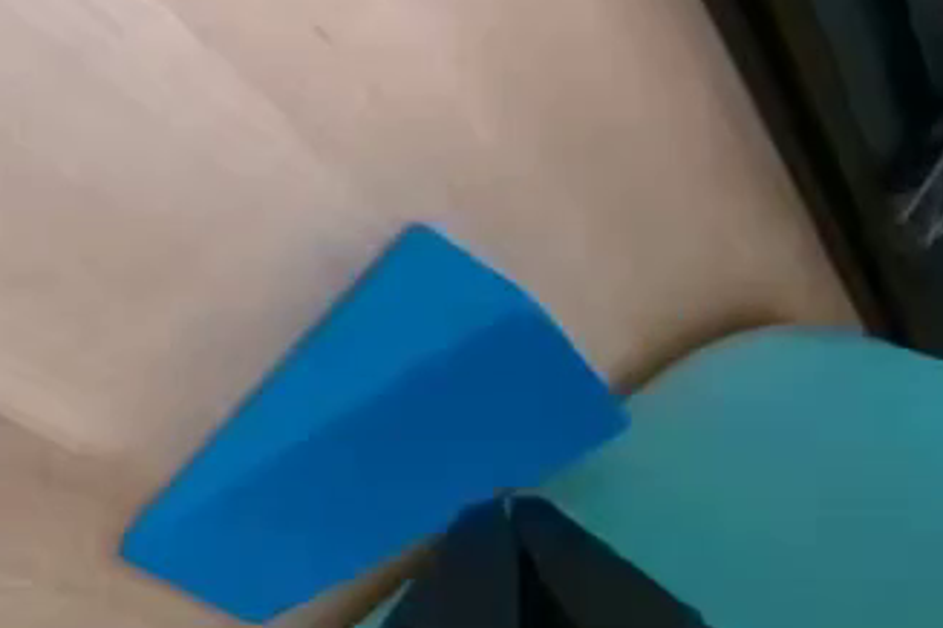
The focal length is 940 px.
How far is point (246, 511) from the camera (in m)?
0.12
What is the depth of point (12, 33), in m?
0.09
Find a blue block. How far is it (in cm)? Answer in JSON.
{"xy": [356, 427], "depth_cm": 12.3}
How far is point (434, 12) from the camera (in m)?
0.11
